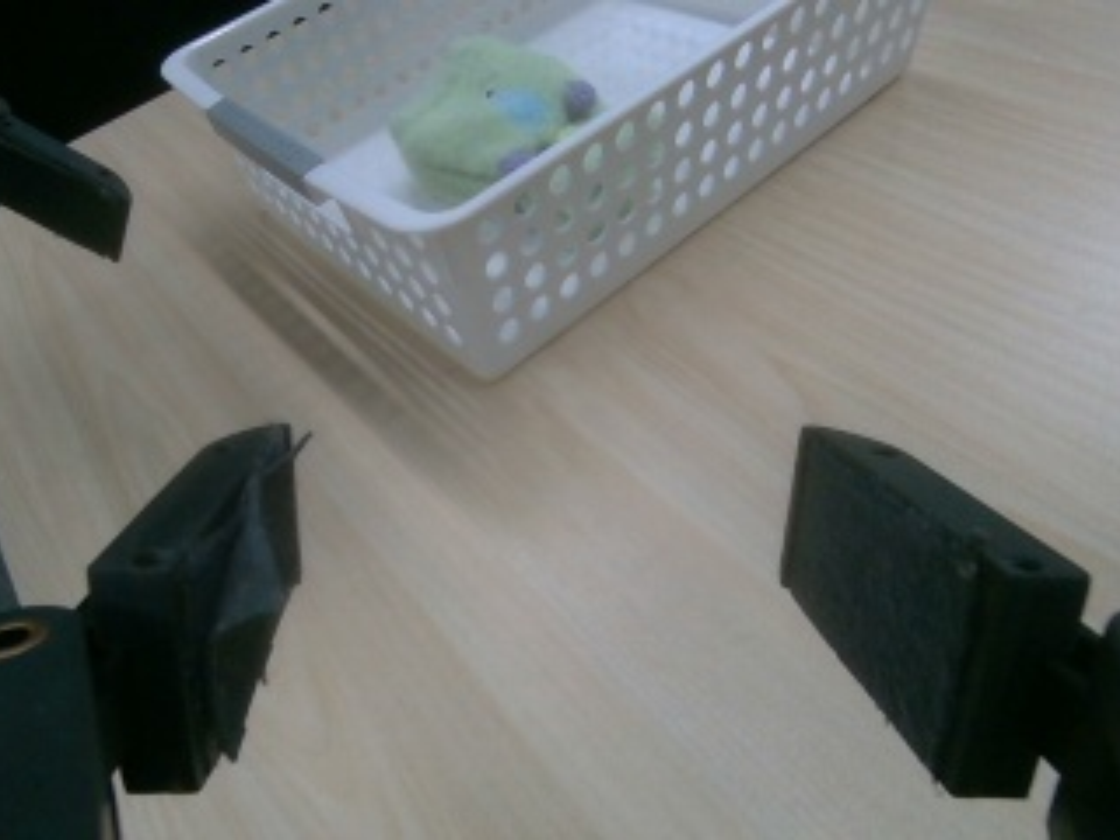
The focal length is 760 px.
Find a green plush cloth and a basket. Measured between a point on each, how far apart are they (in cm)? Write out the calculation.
Green plush cloth: at (502, 103), depth ≈ 31.7 cm
Basket: at (726, 78), depth ≈ 25.8 cm
Gap across the image ≈ 7.6 cm
Depth gap = 31.7 - 25.8 = 5.9 cm
Total distance = sqrt(gap across the image^2 + depth gap^2) = sqrt(7.6^2 + 5.9^2) = 9.6 cm
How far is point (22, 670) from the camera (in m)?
0.061
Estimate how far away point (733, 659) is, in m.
0.205
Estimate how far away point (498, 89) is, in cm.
32.4
